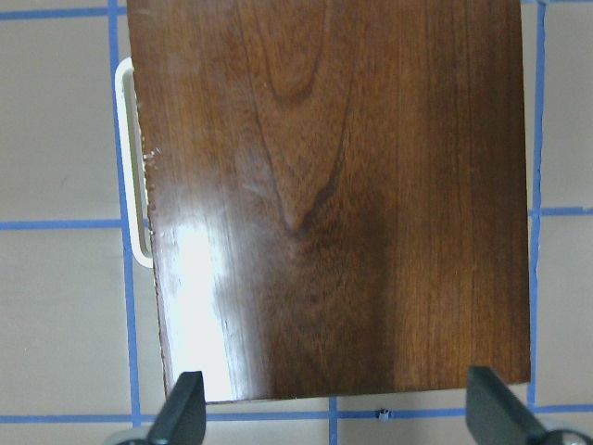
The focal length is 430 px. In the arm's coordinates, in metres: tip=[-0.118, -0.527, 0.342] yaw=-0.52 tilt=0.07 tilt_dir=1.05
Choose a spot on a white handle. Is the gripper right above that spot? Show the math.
White handle: at (132, 162)
Spot straight below the gripper: (318, 298)
Offset right in the image ≈ -0.146 m
Offset up in the image ≈ 0.103 m
Image right, in the arm's axes = (cos(yaw), sin(yaw)) = (cos(-0.52), sin(-0.52)) = (0.868, -0.497)
Image up, in the arm's axes = (-sin(yaw), cos(yaw)) = (0.497, 0.868)
Move = offset right · image right + offset up · image up = -0.146 · (0.868, -0.497) + 0.103 · (0.497, 0.868) = (-0.076, 0.162) m
Goal = tip + move = (-0.118, -0.527) + (-0.076, 0.162) = (-0.194, -0.365) m
Distance to move = √((-0.076)² + 0.162²) = 0.179 m
Lined up (within 0.02 m)? 0.179 ≥ 0.02, so no
